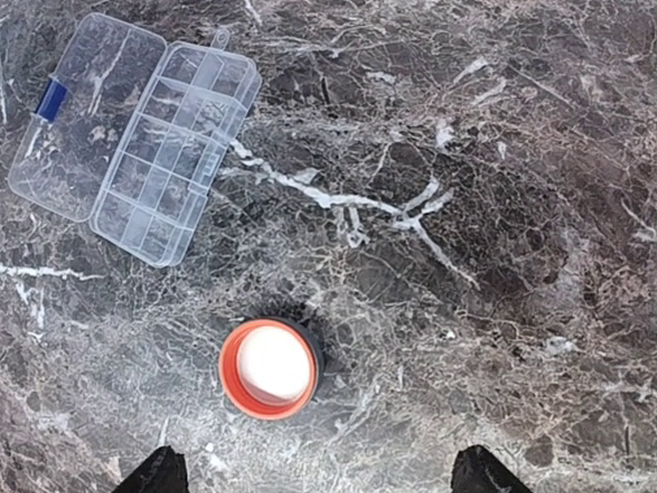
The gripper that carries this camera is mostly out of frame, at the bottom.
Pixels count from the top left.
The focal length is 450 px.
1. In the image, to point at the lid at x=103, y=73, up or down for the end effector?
Up.
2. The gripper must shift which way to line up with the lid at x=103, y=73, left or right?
Left.
